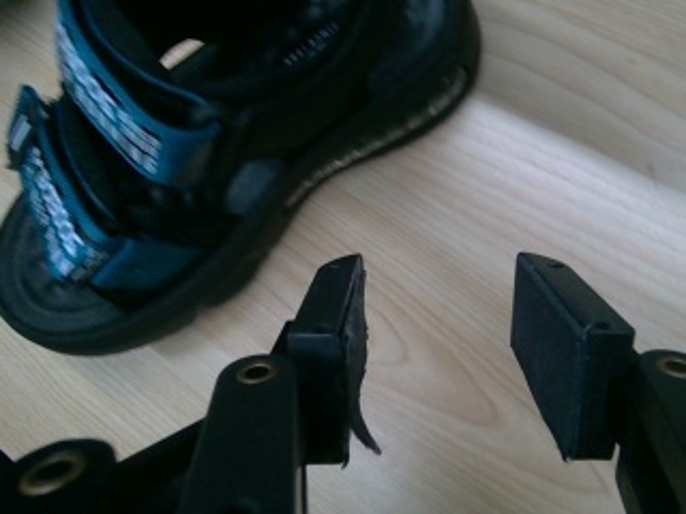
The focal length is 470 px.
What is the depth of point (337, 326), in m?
0.074
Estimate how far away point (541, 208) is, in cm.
16.8
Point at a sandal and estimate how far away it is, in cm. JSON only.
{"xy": [174, 155], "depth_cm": 10.4}
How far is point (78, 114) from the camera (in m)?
0.139
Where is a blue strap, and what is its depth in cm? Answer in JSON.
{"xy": [97, 258], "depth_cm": 12.3}
